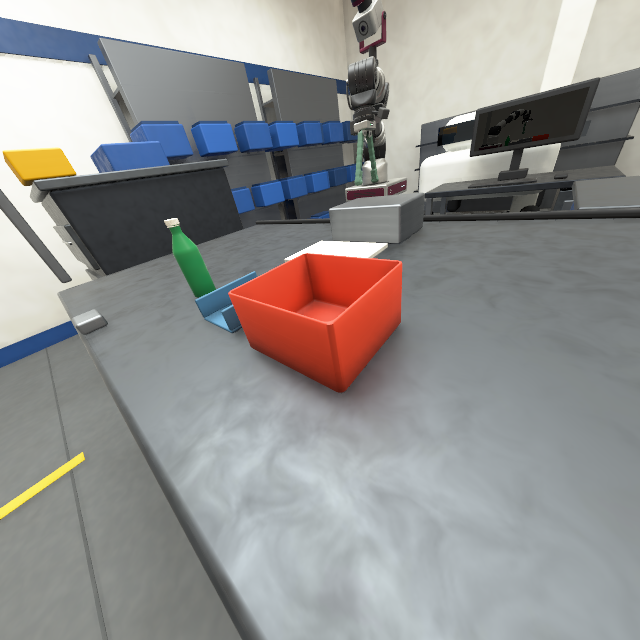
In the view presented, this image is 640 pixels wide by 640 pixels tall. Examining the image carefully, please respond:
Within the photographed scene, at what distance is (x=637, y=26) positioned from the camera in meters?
3.094

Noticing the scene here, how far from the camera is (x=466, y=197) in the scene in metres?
3.058

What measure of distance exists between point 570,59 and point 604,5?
1491mm

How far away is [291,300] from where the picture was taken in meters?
0.503

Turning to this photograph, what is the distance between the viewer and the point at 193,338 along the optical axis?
1.696 feet

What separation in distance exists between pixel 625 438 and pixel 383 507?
244 mm

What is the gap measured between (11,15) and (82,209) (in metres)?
2.624

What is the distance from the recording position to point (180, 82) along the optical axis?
2767 millimetres

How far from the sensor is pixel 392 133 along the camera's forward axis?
538.8 centimetres

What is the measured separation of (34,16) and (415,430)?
4.510m

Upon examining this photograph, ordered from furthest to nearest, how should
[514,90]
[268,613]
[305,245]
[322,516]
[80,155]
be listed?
[514,90]
[80,155]
[305,245]
[322,516]
[268,613]

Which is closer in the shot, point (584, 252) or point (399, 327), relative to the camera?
point (399, 327)

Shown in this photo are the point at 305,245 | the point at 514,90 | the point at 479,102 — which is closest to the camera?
the point at 305,245

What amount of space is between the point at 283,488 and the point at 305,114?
554.1 centimetres

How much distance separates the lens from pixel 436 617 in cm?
15.8

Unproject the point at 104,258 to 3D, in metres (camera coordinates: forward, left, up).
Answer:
(1.487, 1.372, 0.392)

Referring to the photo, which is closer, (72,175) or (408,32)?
(72,175)

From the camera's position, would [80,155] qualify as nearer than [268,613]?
No

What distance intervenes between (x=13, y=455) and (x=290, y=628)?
2463 millimetres

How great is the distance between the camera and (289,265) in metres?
0.475

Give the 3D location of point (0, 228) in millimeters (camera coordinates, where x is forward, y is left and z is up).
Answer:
(2320, 3175, 909)

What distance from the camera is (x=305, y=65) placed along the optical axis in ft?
14.661

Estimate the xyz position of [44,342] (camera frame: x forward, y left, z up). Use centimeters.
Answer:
(271.2, 320.0, -26.1)
